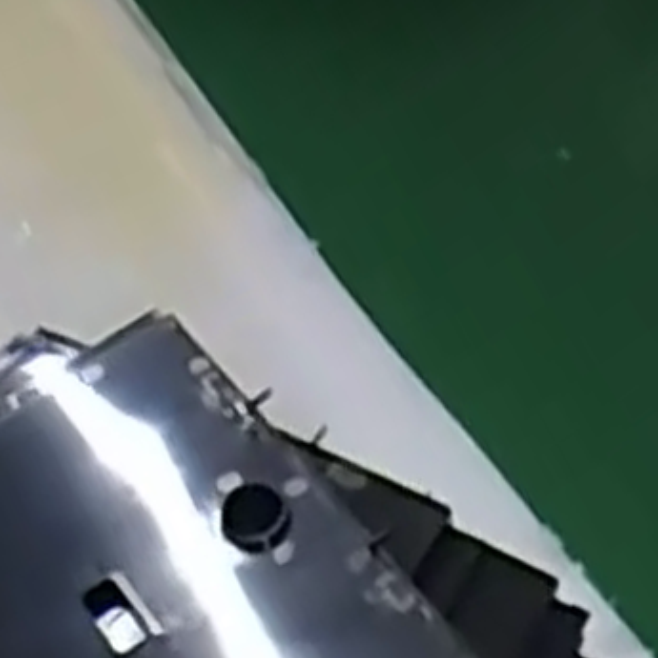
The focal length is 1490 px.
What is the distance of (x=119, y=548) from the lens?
472 mm

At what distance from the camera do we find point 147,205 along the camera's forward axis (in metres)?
0.662

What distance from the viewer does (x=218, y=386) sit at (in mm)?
504

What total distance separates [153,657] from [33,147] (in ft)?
1.060

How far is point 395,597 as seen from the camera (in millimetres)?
457

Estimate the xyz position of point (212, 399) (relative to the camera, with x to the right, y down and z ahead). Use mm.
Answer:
(-38, 23, 502)

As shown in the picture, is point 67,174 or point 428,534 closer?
point 428,534

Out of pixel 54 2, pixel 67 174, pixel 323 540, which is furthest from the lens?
pixel 54 2

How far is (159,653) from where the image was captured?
45.5 centimetres

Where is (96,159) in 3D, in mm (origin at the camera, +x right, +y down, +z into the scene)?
(-104, -77, 681)

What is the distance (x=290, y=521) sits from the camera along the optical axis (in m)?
0.473

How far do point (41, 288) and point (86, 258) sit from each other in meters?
0.023

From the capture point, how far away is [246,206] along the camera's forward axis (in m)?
0.656

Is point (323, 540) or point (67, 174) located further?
point (67, 174)

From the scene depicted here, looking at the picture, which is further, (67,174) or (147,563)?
(67,174)

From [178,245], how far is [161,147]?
0.053 m

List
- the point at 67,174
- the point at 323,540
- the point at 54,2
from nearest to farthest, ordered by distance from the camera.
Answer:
the point at 323,540 < the point at 67,174 < the point at 54,2

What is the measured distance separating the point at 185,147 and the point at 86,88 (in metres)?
0.088

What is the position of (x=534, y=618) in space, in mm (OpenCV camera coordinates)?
(66, 93, 486)

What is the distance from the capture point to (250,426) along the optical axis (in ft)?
1.633

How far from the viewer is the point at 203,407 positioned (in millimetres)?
501

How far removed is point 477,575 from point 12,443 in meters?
0.157

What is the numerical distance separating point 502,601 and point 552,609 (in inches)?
0.67
